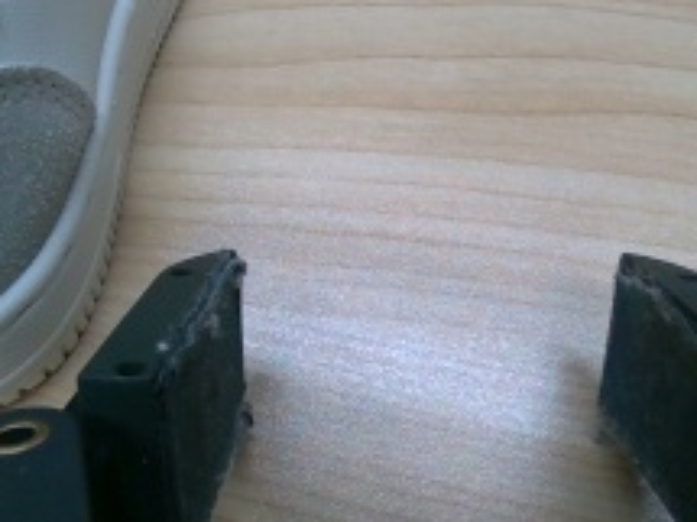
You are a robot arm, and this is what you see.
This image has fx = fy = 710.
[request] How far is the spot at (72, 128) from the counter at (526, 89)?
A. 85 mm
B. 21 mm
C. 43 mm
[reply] A
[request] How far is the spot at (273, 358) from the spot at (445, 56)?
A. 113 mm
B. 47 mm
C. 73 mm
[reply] C
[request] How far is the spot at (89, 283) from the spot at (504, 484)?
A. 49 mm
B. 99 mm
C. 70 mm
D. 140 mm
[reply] C
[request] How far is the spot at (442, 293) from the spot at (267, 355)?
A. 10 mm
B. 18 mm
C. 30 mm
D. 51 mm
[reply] C
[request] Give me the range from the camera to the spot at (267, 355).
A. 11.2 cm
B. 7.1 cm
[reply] A
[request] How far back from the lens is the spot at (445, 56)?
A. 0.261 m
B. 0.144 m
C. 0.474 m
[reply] B
